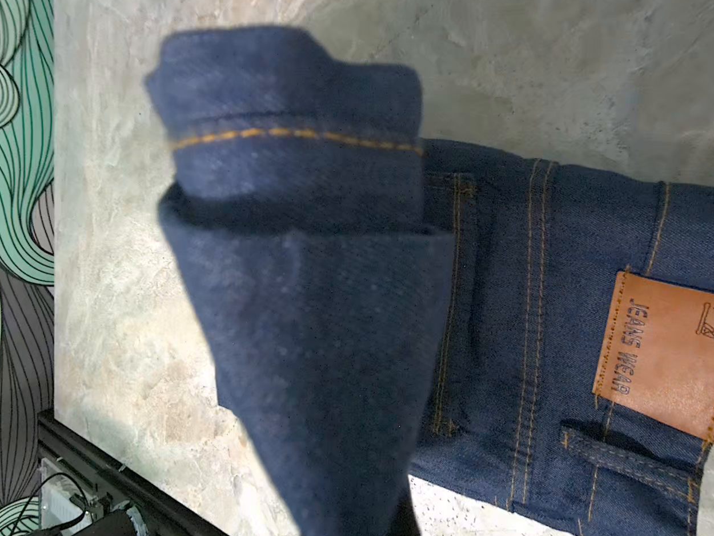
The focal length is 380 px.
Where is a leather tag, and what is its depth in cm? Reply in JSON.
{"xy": [678, 358], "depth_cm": 17.4}
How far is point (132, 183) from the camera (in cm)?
45.6
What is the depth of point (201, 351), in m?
0.387
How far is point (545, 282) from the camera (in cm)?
19.6
